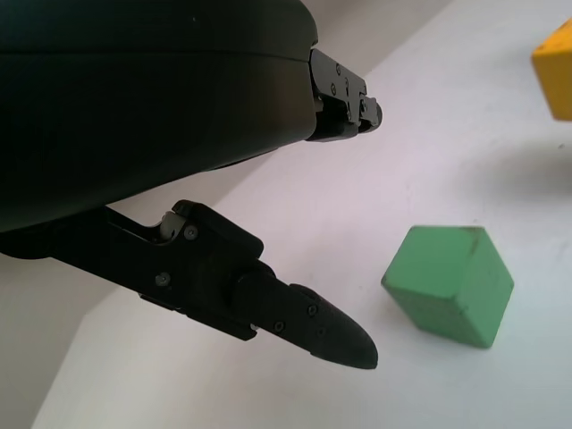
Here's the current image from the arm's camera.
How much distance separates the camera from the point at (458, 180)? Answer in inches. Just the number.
11.6
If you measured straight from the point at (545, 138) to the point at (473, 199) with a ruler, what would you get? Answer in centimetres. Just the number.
6.9
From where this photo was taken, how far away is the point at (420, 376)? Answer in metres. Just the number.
0.213
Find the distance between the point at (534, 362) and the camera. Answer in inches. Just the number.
7.3
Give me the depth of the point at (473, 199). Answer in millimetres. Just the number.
273
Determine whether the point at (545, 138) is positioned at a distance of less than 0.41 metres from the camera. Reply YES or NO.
YES
